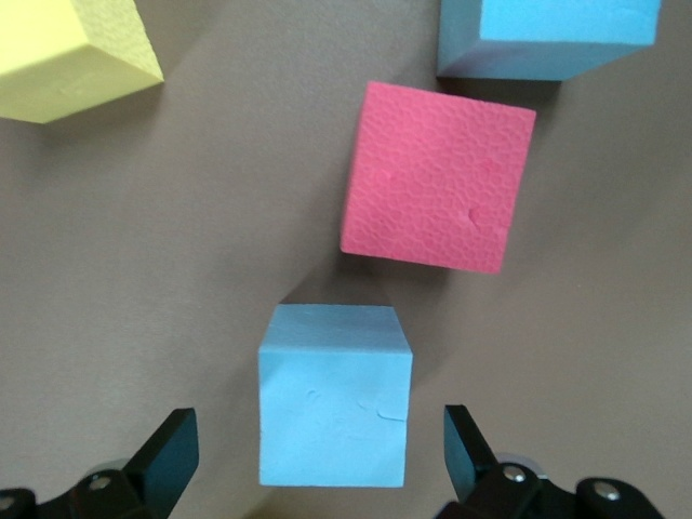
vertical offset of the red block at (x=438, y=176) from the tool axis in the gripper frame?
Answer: The up/down offset of the red block at (x=438, y=176) from the tool axis, in the gripper frame, is 9.1 centimetres up.
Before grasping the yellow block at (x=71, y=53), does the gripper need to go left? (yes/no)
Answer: yes
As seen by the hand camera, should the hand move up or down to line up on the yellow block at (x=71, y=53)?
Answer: From the wrist cam's viewpoint, getting the tool on the yellow block at (x=71, y=53) means going up.
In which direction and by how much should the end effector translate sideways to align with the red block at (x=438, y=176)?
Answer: Centering the tool tip on the red block at (x=438, y=176) calls for a sideways translation of 4.2 centimetres to the right.
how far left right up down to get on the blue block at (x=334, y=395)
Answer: To aim the arm at the blue block at (x=334, y=395), jog it 0.5 centimetres to the right and 0.8 centimetres up.
